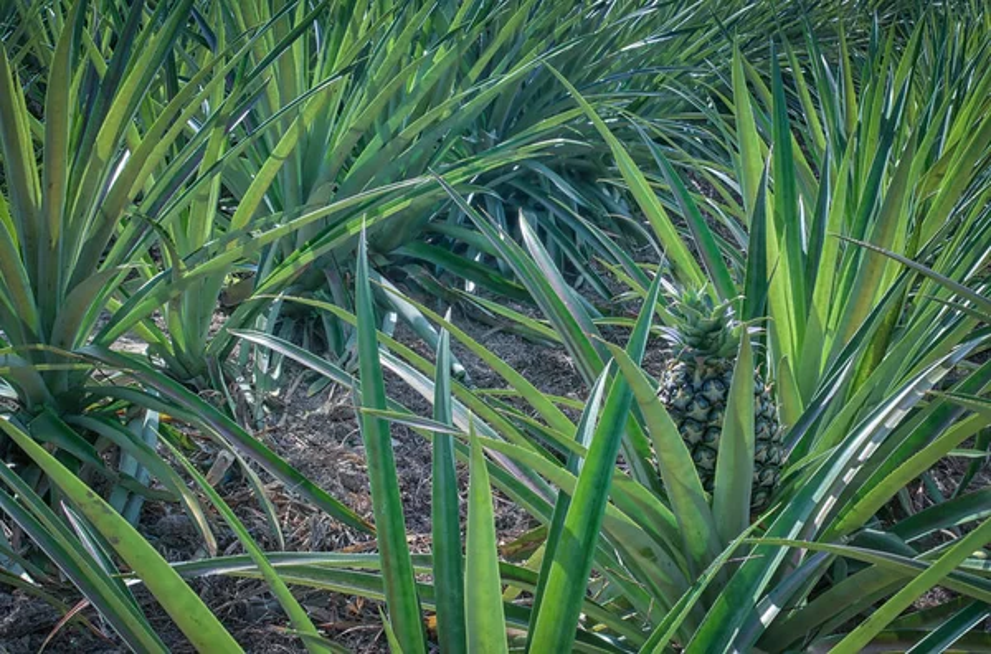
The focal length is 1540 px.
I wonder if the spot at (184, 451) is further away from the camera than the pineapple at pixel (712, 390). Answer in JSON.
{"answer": true}
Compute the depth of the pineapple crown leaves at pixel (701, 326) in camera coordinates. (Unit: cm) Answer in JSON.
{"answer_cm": 160.4}
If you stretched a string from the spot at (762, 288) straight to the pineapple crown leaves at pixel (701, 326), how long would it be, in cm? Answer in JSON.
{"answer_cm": 20.5}
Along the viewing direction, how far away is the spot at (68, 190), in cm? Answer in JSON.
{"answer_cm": 181.3}
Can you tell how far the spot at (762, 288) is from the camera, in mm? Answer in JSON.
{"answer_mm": 1781}
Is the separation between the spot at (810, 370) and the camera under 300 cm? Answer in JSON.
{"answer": true}
